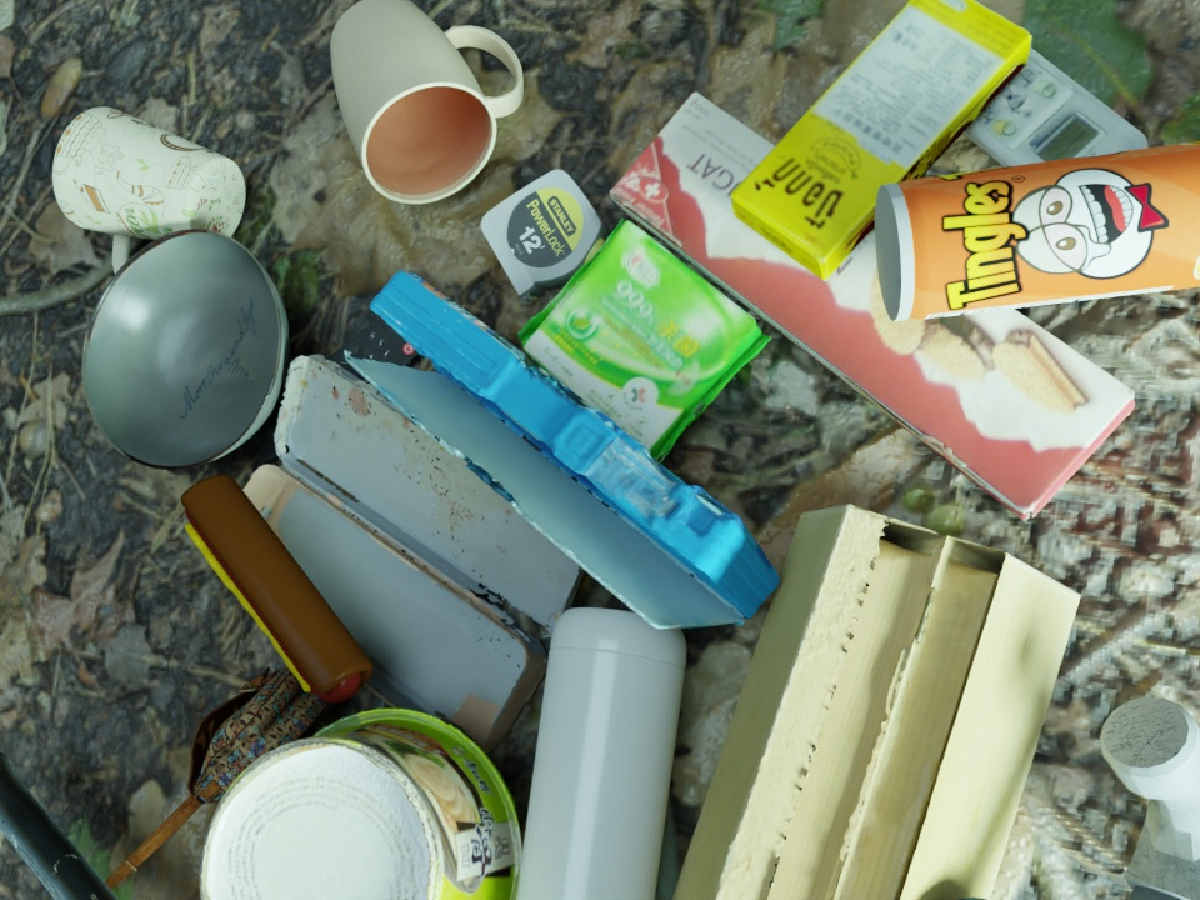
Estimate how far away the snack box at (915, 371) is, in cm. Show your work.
Edge pixels: (657, 134), (1084, 461)
Real size across the view ≈ 27.1 cm
Size in pixels = sqrt((1084 - 657)^2 + (461 - 134)^2) = 538 px
Focal length ≈ 1150 px
Distance = focal length * real size / size in pixels = 1150 * 27.1 / 538 = 57.9 cm
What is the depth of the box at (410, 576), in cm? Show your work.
Edge pixels: (274, 443), (544, 675)
Real size across the view ≈ 20.0 cm
Size in pixels = sqrt((544 - 274)^2 + (675 - 443)^2) = 356 px
Distance = focal length * real size / size in pixels = 1150 * 20.0 / 356 = 64.6 cm
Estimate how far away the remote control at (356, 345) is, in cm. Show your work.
Edge pixels: (260, 462), (394, 330)
Real size across the view ≈ 11.5 cm
Size in pixels = sqrt((394 - 260)^2 + (462 - 330)^2) = 188 px
Distance = focal length * real size / size in pixels = 1150 * 11.5 / 188 = 70.3 cm
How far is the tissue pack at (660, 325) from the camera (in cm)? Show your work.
Edge pixels: (572, 277), (714, 400)
Real size across the view ≈ 10.2 cm
Size in pixels = sqrt((714 - 572)^2 + (400 - 277)^2) = 188 px
Distance = focal length * real size / size in pixels = 1150 * 10.2 / 188 = 62.4 cm
